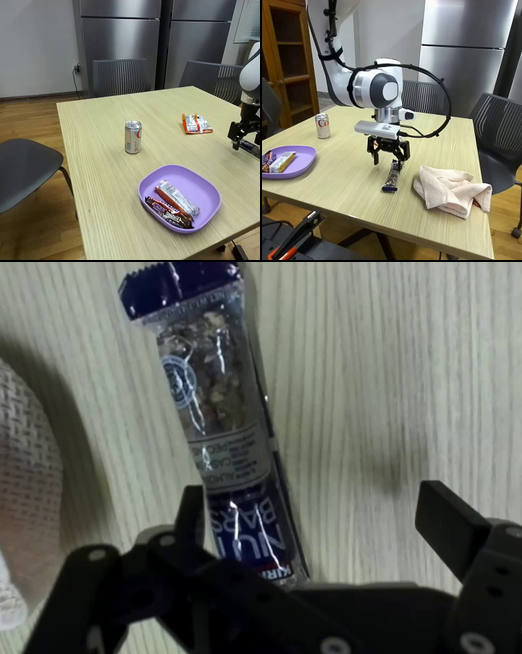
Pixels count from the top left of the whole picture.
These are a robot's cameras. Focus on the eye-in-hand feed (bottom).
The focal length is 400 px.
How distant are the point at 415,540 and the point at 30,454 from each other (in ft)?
0.565

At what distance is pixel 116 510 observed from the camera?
0.188 metres

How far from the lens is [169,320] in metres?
0.156

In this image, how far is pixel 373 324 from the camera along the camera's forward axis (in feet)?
0.552

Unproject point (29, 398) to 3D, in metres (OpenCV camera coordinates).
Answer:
(-0.092, -0.023, 0.153)

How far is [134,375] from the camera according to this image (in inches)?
6.82

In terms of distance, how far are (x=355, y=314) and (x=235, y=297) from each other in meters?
0.050

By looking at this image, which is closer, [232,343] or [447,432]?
[232,343]

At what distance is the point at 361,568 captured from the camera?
0.195 meters

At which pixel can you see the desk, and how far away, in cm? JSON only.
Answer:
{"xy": [374, 360], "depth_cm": 17.2}

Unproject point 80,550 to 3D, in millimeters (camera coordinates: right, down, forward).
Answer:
(-49, 25, 105)

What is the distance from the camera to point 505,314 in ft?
0.550

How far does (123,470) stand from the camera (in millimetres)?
183

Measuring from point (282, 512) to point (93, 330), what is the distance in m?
0.115

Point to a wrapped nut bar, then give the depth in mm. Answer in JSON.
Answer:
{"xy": [226, 425], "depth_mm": 163}

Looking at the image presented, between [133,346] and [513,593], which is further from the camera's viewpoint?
[133,346]

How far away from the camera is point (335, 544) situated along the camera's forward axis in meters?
0.192

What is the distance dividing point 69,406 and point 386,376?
0.141m

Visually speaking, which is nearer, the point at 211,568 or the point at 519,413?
the point at 211,568
